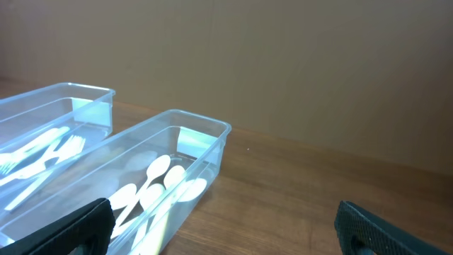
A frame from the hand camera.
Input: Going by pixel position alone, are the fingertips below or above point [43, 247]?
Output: In the picture, the fingertips are above point [43, 247].
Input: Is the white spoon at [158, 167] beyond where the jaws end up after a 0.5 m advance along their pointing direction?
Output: no
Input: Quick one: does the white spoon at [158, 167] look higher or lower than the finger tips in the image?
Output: The white spoon at [158, 167] is higher in the image.
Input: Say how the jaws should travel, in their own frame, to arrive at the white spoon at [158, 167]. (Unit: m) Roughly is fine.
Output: Move the gripper 0.12 m to the left, 0.16 m down and 0.27 m forward.
